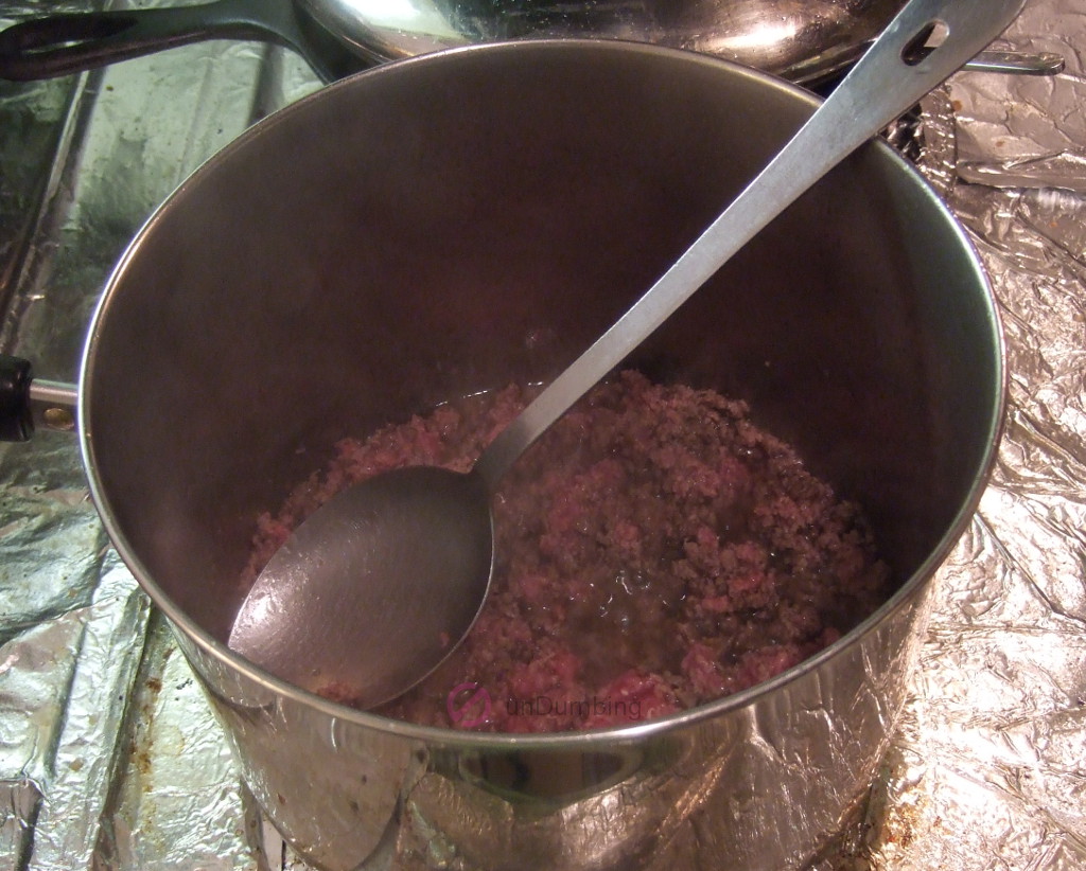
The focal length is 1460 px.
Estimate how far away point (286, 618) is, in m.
0.50
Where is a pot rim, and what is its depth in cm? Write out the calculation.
Location: (579, 735)
Edges: (90, 475), (1002, 423)
Apparent size = √((1002 − 90)² + (475 − 423)²) = 913 px
Actual size ≈ 24.0 cm
Depth = focal length × actual size / apparent size = 1460 × 24.0 / 913 = 38.4 cm
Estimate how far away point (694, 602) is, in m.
0.54
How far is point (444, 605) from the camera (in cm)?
51.4
